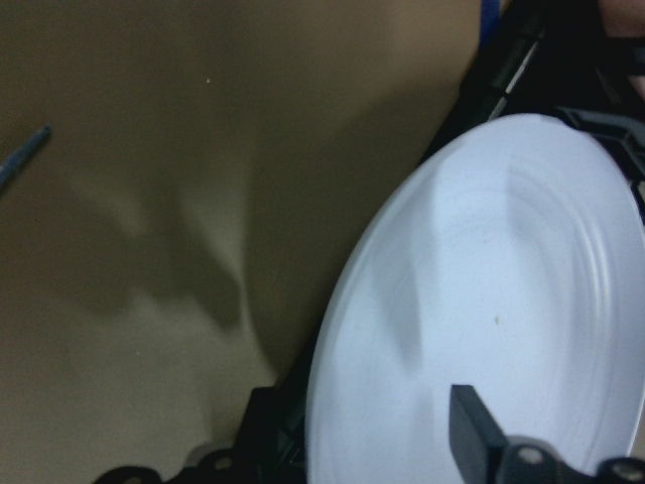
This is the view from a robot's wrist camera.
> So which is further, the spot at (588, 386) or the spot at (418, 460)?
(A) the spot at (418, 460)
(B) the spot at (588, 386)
(B) the spot at (588, 386)
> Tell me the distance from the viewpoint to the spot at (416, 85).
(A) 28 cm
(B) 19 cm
(B) 19 cm
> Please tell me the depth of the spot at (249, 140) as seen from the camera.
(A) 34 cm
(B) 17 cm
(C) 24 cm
(B) 17 cm
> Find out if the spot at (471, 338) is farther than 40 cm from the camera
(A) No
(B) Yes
(A) No
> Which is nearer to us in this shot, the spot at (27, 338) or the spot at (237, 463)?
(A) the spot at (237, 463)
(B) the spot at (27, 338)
(A) the spot at (237, 463)
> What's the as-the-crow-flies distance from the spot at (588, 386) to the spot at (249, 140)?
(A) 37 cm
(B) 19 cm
(B) 19 cm
